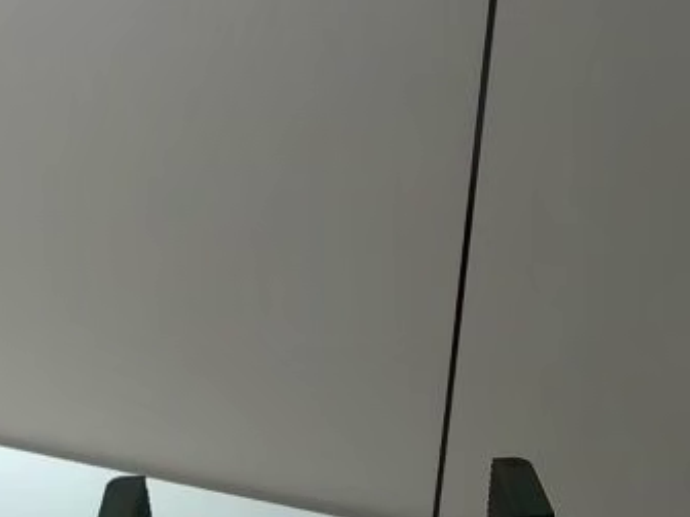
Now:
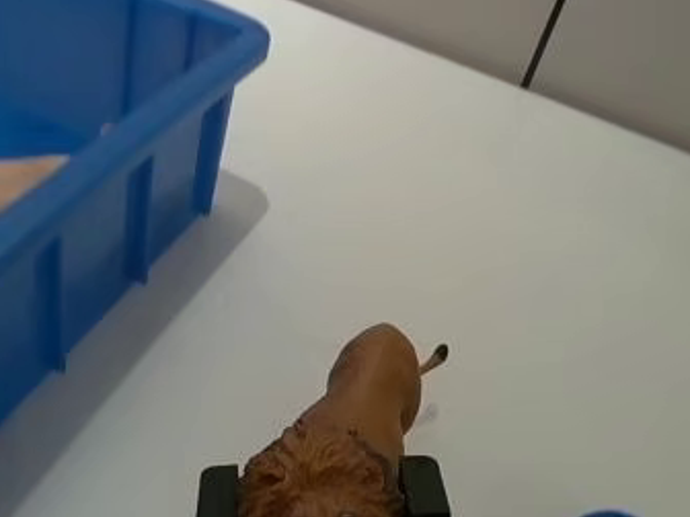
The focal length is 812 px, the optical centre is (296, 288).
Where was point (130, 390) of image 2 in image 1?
out of view
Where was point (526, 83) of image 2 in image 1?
out of view
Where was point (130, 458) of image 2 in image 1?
out of view
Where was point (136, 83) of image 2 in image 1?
out of view
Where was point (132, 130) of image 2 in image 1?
out of view
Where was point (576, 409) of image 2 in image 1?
out of view
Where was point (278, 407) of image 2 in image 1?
out of view
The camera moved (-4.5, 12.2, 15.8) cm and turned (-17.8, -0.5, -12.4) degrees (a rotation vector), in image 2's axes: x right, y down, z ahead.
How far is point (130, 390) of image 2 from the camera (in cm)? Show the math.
Match in image 1: out of view, so can't triangulate
Depth by eye ~ 23.8 cm
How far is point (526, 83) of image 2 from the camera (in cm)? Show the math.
Match in image 1: out of view, so can't triangulate
Depth by eye ~ 46.0 cm
